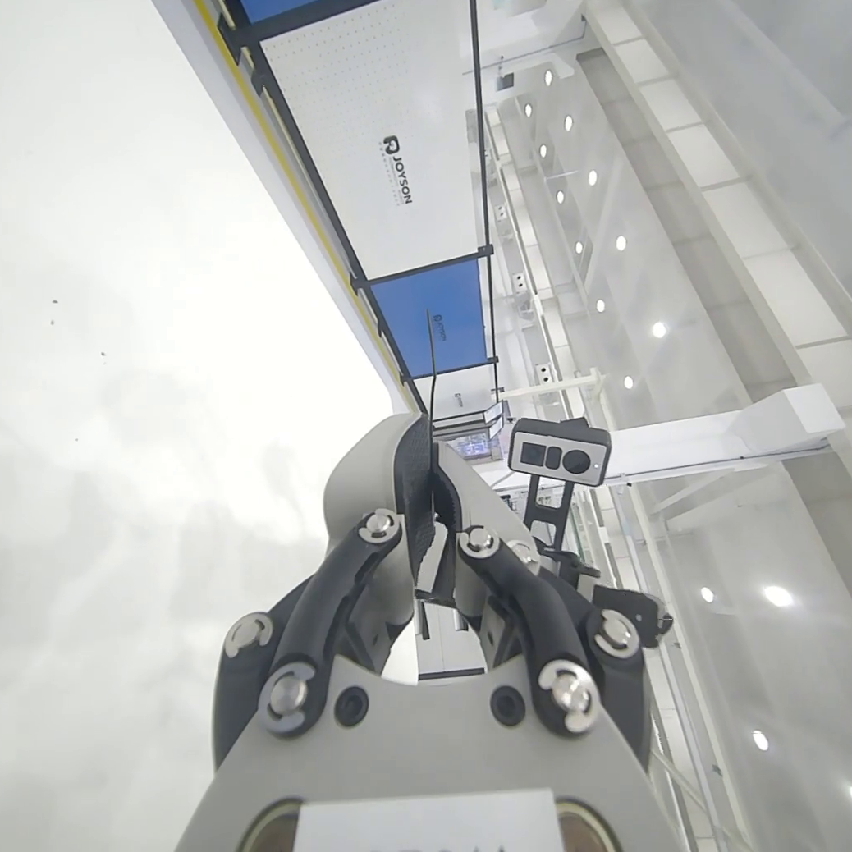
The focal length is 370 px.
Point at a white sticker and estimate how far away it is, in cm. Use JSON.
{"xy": [492, 820], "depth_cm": 4.9}
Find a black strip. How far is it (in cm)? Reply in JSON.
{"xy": [485, 251], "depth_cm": 241.3}
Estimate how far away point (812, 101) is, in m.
2.277
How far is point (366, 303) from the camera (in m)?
2.804
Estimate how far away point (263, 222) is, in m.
0.395
